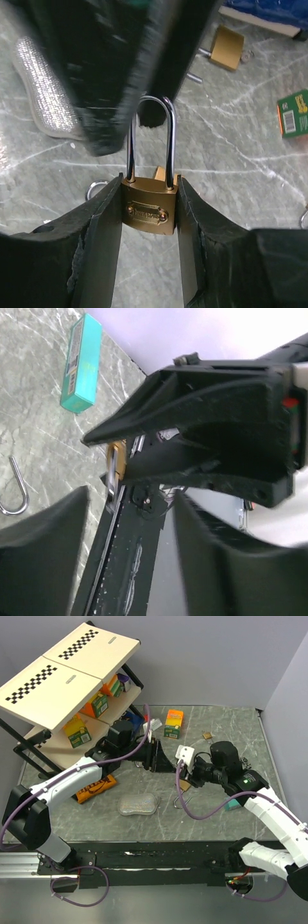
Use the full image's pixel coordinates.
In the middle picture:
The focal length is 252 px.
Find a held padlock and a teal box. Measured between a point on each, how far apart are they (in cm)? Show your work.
Held padlock: at (117, 462), depth ≈ 17.3 cm
Teal box: at (81, 363), depth ≈ 43.0 cm
Difference across the image ≈ 19.1 cm
Depth difference = 43.0 - 17.3 = 25.7 cm
Total distance = √(difference across the image² + depth difference²) = √(19.1² + 25.7²) = 32.0 cm
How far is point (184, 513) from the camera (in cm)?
10.8
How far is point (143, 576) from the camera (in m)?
0.476
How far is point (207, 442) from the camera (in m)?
0.184
